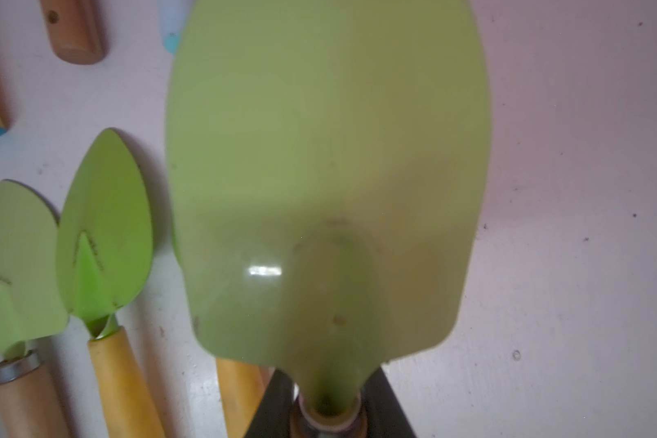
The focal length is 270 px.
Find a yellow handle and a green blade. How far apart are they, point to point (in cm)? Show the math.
Yellow handle: pixel (136, 433), depth ≈ 15.4 cm
Green blade: pixel (17, 309), depth ≈ 16.5 cm
Offset across the image ≈ 10.1 cm
Depth offset = 16.5 - 15.4 = 1.1 cm
Total distance = √(offset across the image² + depth offset²) = √(10.1² + 1.1²) = 10.2 cm
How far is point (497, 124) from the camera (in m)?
0.155
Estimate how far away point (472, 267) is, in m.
0.161
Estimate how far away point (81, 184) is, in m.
0.161
